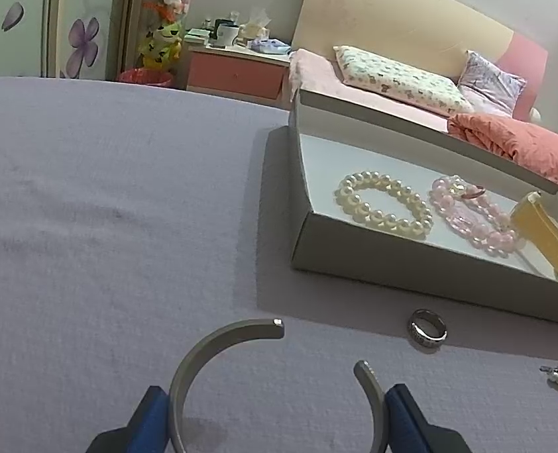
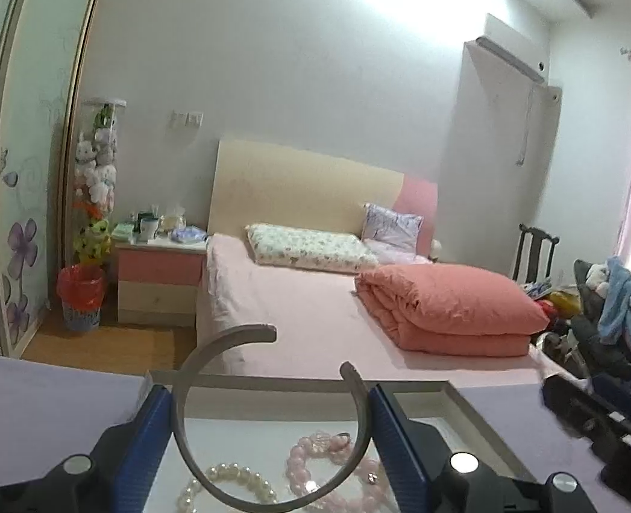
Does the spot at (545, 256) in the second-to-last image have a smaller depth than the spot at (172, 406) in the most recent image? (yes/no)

No

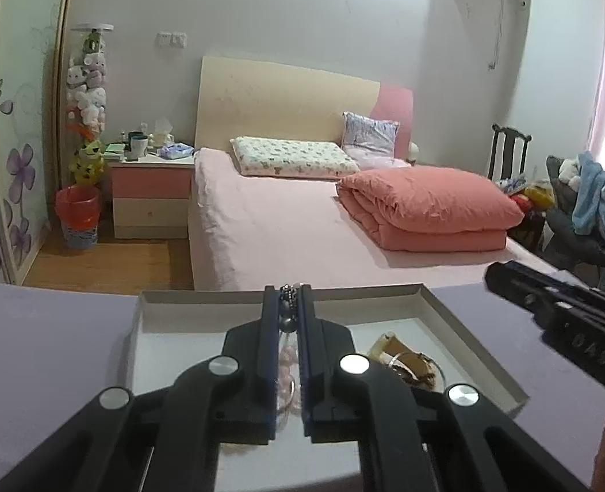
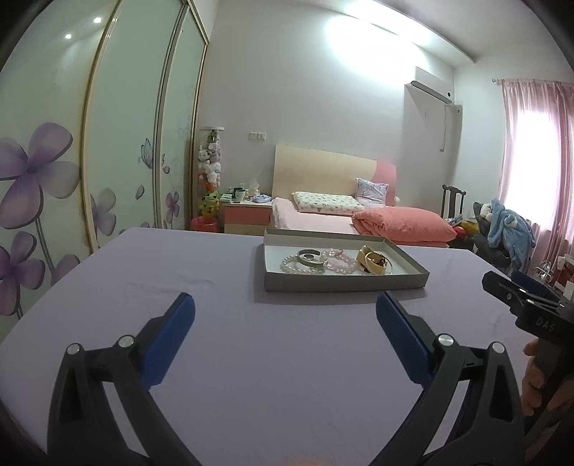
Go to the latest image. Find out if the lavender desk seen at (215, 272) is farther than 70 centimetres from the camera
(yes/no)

No

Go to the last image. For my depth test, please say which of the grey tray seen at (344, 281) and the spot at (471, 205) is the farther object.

The spot at (471, 205)

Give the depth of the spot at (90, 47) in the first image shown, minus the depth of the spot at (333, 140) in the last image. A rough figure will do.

-72 centimetres

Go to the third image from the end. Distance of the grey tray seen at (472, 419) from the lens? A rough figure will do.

~34 centimetres

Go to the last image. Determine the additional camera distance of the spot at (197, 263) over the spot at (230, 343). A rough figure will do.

~17 centimetres

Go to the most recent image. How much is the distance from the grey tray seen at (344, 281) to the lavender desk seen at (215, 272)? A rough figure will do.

~22 centimetres

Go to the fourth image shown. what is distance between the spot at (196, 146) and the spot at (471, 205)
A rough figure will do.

~347 centimetres

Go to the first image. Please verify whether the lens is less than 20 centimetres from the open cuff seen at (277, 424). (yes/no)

Yes

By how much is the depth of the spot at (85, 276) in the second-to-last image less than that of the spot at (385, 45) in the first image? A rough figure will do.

52 centimetres

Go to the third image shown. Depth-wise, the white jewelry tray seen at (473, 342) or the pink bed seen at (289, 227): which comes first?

The white jewelry tray

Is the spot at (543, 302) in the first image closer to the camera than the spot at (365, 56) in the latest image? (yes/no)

Yes

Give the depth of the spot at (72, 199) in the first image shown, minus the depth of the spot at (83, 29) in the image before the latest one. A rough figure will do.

-117 centimetres

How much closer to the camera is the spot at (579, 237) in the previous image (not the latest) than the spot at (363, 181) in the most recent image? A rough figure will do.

73 centimetres

